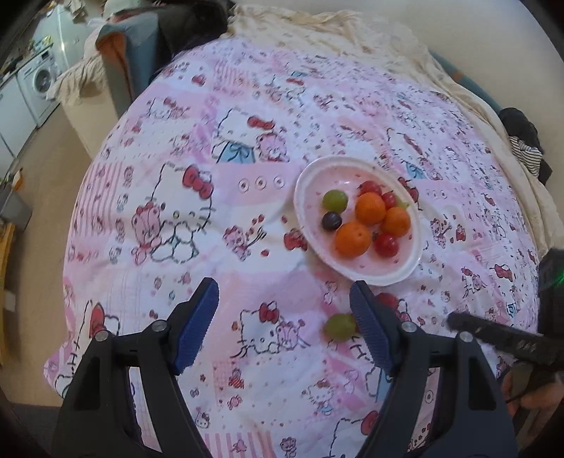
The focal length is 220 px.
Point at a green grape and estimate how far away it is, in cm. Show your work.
Pixel: (335, 201)
Endpoints: (323, 197), (347, 203)
Size in pixels = sqrt((347 - 323)^2 + (203 - 197)^2) = 25 px
True size ≈ 3.2 cm
Depth = focal length * true size / size in pixels = 220 * 3.2 / 25 = 28.2 cm
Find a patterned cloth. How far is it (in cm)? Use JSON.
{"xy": [185, 196], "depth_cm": 23.5}
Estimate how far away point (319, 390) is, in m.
0.158
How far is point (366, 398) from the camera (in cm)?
15.2
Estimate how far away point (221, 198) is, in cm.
25.2
